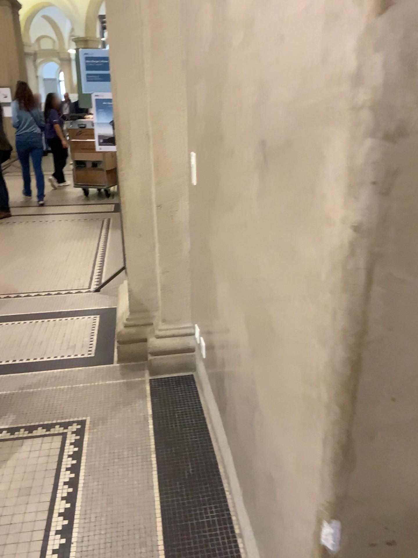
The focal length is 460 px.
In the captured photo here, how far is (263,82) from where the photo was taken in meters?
1.01

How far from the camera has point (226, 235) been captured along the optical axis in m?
1.53

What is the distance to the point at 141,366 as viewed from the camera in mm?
2723

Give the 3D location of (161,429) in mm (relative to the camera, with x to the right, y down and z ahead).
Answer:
(-232, 722, 2211)

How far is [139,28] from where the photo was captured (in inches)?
87.6

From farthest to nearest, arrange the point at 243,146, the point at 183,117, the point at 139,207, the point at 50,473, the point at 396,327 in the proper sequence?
1. the point at 139,207
2. the point at 183,117
3. the point at 50,473
4. the point at 243,146
5. the point at 396,327

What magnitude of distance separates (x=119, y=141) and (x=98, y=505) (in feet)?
5.68

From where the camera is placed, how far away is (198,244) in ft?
7.18

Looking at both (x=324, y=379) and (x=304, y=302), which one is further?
(x=304, y=302)

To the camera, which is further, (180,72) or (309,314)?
(180,72)

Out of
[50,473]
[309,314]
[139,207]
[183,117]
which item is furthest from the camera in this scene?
[139,207]

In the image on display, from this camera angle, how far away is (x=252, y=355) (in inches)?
50.8

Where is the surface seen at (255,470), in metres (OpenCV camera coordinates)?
(0.13, 0.56, 1.34)

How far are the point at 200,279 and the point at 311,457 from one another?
1412 millimetres

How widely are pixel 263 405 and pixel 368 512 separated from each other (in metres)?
0.42

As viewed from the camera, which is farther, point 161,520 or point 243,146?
point 161,520

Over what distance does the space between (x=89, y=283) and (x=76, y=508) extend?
2.42 m

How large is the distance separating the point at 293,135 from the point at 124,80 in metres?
1.77

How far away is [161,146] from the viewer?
91.0 inches

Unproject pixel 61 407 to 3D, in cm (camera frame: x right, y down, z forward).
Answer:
(-76, 67, 238)

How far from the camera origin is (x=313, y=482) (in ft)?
2.78

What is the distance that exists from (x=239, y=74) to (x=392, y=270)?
0.79 meters

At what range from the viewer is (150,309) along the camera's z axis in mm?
2711
